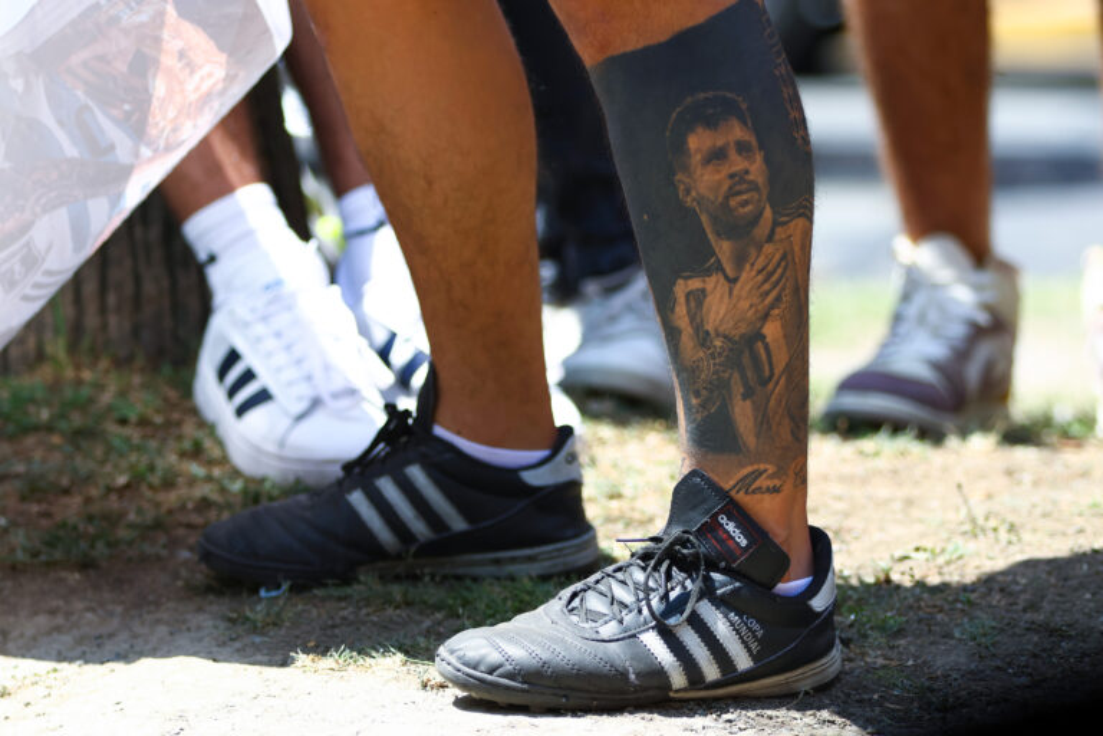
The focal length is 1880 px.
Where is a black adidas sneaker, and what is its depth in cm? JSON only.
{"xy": [414, 516], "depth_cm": 139.3}
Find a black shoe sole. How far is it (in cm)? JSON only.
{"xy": [447, 567], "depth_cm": 142.0}
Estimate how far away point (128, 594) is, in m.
1.423
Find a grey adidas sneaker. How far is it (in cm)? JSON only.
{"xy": [664, 623], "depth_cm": 120.6}
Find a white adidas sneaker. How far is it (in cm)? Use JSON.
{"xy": [289, 383], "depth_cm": 157.6}
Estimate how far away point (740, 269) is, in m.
1.179
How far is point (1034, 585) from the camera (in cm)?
136.6
